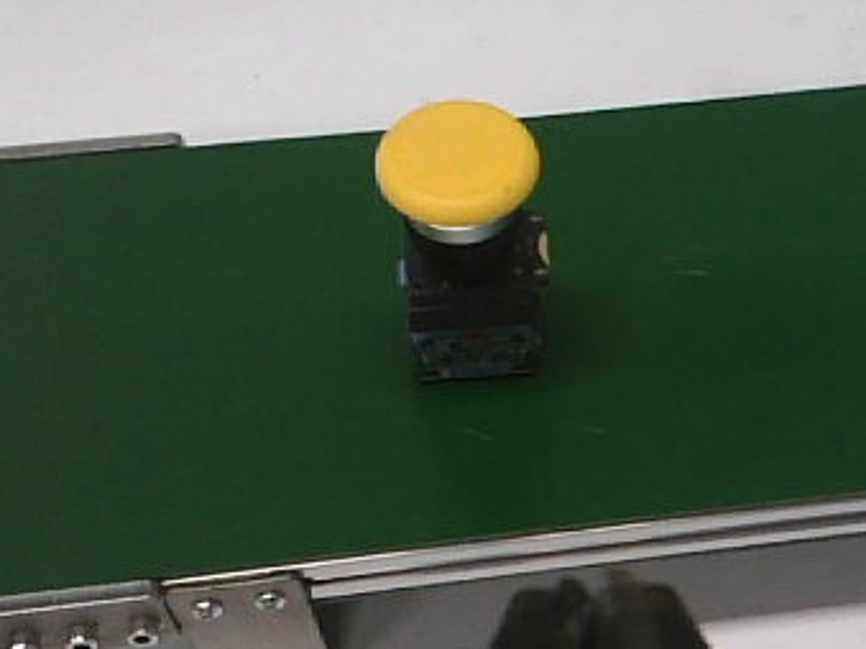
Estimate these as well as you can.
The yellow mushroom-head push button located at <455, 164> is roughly 3.5 cm across.
